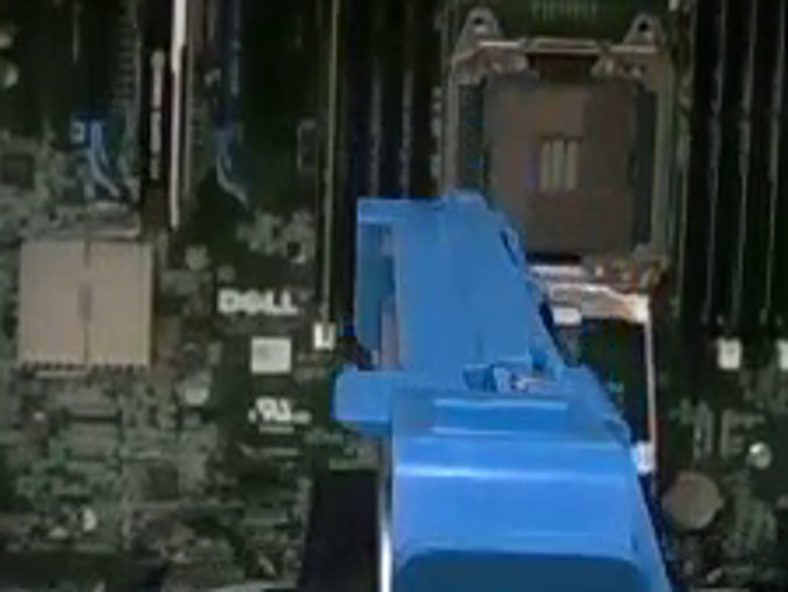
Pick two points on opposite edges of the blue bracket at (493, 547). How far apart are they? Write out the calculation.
True span ~ 2.1 cm
Edges: (389, 564), (649, 522)
Apparent span = sqrt((649 - 389)**2 + (564 - 522)**2) = 263 px
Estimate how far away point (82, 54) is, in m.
0.472
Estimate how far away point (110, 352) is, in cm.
47.4
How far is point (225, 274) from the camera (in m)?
0.479
